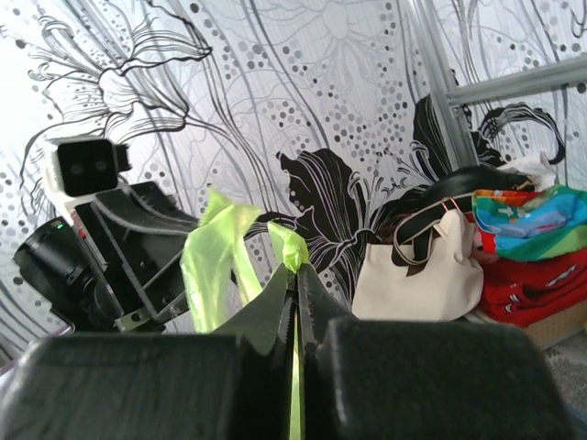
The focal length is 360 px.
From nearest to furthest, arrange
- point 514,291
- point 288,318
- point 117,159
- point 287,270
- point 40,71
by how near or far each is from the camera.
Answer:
point 288,318, point 287,270, point 117,159, point 514,291, point 40,71

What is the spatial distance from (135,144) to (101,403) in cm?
71.5

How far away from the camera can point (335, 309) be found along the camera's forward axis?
0.308 ft

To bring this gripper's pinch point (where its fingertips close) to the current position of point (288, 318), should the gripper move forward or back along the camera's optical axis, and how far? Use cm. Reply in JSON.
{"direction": "back", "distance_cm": 6.1}

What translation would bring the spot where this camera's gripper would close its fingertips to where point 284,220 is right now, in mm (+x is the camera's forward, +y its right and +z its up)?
(635, -22, 28)

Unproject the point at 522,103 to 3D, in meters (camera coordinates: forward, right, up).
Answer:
(0.665, 0.430, 0.231)

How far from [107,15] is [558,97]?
78.9 cm

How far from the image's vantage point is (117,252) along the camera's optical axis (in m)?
0.216

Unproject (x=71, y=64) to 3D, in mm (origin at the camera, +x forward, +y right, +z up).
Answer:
(611, -387, 279)

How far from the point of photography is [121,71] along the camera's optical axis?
634 millimetres

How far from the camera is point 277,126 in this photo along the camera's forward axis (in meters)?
0.736

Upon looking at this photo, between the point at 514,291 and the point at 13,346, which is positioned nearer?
the point at 514,291

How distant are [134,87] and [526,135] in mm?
752

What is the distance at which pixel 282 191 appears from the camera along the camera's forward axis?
76.9 cm

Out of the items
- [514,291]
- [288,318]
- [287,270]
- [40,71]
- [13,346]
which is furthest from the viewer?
[13,346]

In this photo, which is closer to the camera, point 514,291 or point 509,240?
point 514,291

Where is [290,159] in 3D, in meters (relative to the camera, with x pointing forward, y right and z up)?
(0.760, -0.010, 0.138)

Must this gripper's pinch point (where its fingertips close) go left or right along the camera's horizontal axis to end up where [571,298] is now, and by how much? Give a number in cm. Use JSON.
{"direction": "right", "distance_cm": 41.0}

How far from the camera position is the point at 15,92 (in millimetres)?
596

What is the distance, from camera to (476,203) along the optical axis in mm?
657

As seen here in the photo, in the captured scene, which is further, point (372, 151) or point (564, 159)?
point (372, 151)

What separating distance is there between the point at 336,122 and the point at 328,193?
15.6cm

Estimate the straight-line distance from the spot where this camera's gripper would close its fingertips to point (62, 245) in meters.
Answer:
0.226

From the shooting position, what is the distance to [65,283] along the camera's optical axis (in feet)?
0.927

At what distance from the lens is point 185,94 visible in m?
0.674

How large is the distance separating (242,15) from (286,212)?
0.396m

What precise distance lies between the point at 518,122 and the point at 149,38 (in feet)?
2.349
